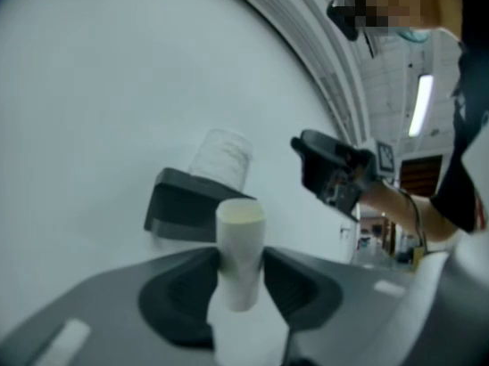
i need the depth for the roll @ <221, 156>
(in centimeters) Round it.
Approximately 20 centimeters.
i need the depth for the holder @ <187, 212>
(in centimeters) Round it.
Approximately 25 centimeters.
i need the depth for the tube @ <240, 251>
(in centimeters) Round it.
Approximately 8 centimeters.
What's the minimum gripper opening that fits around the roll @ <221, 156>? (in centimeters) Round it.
Approximately 9 centimeters.
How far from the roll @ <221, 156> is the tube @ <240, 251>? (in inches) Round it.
Approximately 6 inches.
